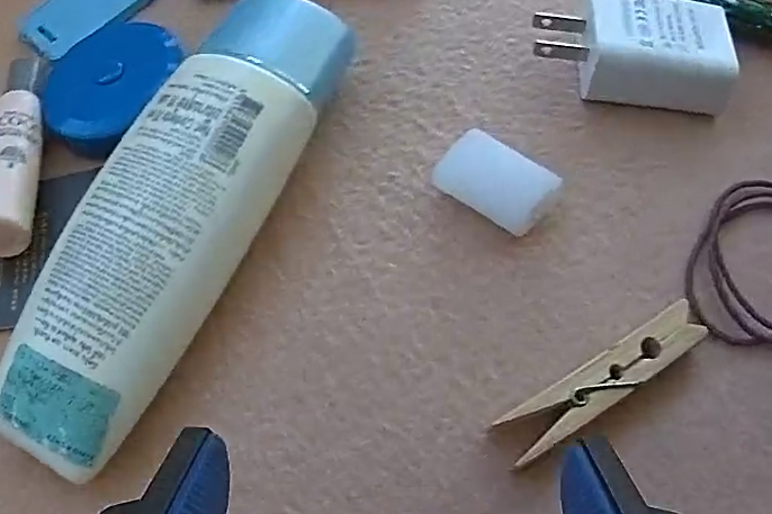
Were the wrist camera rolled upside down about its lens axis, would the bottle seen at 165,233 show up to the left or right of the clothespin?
right
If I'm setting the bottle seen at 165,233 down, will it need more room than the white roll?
yes
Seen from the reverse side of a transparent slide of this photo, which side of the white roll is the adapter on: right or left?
left
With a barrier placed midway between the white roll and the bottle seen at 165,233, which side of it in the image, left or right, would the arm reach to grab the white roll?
right
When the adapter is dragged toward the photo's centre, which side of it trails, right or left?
right
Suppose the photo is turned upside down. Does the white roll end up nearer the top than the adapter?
yes
